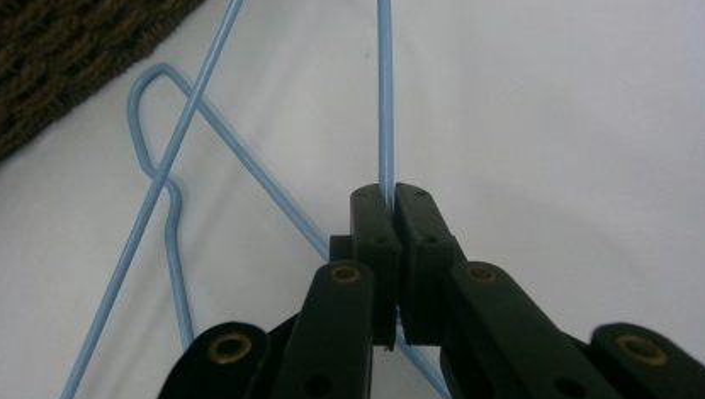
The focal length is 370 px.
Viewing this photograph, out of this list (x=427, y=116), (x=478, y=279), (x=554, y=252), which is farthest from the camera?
(x=427, y=116)

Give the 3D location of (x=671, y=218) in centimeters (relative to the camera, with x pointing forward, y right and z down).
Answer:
(13.9, 12.1, 0.7)

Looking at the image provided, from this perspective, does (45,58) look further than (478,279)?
Yes

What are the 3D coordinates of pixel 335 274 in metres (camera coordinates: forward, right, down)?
(0.073, -0.003, 0.015)

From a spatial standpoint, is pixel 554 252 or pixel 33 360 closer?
pixel 554 252

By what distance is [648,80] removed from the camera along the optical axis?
6.01 inches

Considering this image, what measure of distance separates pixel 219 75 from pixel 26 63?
0.265 feet

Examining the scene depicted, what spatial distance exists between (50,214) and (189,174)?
0.245ft

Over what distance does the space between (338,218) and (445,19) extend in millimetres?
106

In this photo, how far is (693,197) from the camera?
140 mm

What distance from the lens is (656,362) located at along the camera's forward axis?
0.175 feet

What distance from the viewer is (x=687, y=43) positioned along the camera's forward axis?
15.4 centimetres

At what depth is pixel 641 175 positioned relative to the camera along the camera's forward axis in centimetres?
14.4

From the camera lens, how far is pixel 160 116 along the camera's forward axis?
0.604 feet

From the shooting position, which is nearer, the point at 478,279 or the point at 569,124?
the point at 478,279

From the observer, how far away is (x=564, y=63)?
0.16 m

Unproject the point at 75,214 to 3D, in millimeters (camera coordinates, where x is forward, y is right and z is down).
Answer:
(178, -135, 7)

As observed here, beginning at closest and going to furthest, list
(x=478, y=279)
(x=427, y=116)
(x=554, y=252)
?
(x=478, y=279) → (x=554, y=252) → (x=427, y=116)

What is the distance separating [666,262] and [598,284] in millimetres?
26

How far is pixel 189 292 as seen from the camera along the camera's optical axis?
0.16 m

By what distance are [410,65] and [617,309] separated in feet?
0.43

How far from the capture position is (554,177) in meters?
0.15

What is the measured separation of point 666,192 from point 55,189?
273 millimetres
